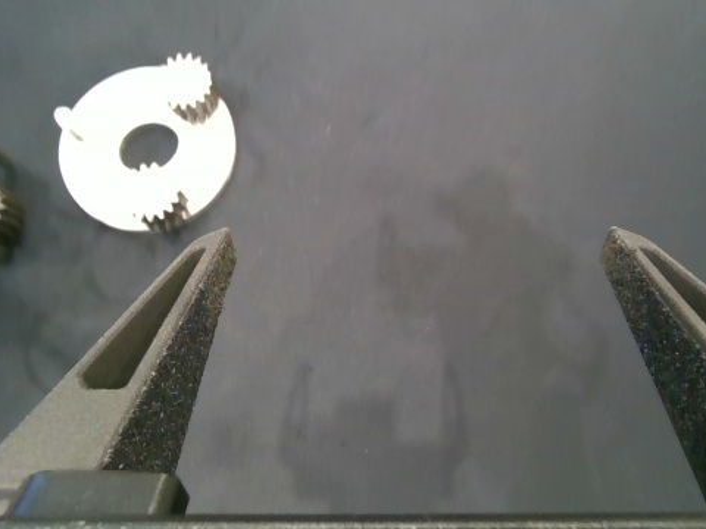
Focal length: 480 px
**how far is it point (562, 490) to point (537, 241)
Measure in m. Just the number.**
0.182

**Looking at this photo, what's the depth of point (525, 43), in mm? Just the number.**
413

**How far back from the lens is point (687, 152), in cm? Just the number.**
38.5

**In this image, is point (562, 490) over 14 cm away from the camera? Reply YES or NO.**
YES.

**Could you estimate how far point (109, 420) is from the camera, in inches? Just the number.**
2.8

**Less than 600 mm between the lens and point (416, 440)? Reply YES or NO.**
YES.

